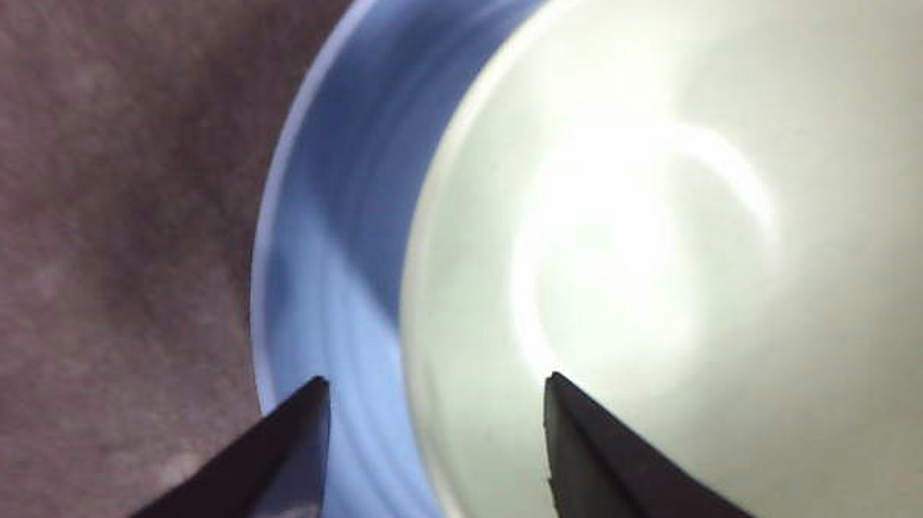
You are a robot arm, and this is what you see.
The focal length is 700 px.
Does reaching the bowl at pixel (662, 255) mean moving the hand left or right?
Confirmed: right.
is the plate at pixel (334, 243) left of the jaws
yes
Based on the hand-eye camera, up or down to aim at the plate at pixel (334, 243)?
Nudge it up.
